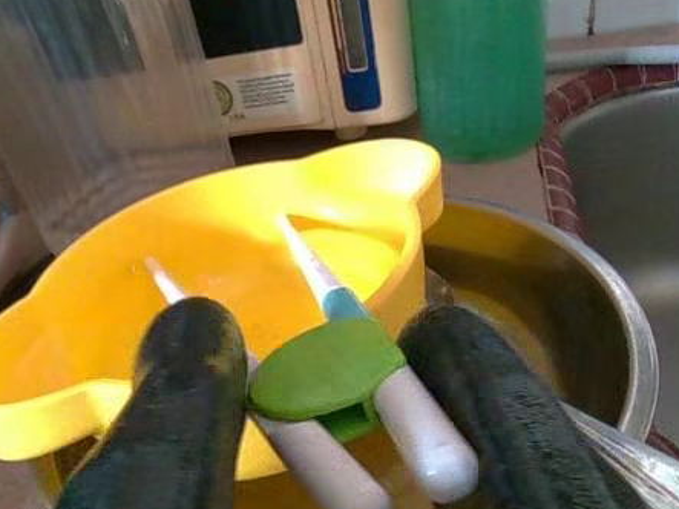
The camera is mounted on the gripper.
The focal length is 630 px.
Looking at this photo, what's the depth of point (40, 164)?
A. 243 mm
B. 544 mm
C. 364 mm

A. 243 mm

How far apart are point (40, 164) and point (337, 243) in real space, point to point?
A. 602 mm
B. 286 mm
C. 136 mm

C. 136 mm

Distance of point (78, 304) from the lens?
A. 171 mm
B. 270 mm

A. 171 mm

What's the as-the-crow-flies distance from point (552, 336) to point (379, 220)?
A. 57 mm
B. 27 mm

A. 57 mm

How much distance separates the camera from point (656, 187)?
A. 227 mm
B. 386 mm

B. 386 mm

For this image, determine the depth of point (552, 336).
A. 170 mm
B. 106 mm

A. 170 mm

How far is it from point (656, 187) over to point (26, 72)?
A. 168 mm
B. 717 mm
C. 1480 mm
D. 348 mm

D. 348 mm

